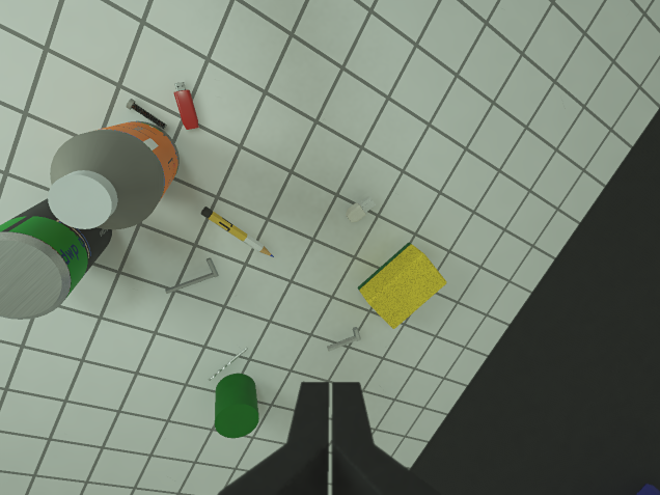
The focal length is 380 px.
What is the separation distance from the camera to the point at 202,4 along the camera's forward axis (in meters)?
0.332

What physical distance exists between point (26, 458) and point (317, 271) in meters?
0.402

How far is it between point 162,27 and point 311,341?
369 millimetres

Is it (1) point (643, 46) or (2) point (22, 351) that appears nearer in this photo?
(2) point (22, 351)

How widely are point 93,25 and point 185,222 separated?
183 millimetres

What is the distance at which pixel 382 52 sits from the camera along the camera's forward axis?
38.4 cm

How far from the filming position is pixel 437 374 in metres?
0.563

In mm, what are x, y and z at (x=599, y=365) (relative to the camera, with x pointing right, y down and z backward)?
(1281, 563, -1817)

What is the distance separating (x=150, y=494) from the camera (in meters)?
0.508

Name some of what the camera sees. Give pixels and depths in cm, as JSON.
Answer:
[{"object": "sponge", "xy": [402, 284], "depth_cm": 44.1}, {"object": "bottle", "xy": [112, 175], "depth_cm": 22.5}, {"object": "hex key", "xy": [196, 280], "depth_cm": 41.4}, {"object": "plug", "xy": [186, 106], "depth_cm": 35.1}, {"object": "pencil", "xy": [235, 230], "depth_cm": 40.1}, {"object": "bolt", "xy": [144, 113], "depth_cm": 34.5}]

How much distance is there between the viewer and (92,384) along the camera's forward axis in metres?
0.432

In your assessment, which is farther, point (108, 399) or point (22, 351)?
point (108, 399)

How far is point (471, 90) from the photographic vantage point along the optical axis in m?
0.422

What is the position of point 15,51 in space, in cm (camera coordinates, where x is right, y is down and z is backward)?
(-25.7, -16.0, -31.2)

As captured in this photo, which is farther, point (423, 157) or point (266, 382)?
point (266, 382)

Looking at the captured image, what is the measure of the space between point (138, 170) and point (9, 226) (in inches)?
4.16

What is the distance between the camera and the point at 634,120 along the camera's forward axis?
49.1 cm

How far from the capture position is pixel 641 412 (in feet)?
6.738
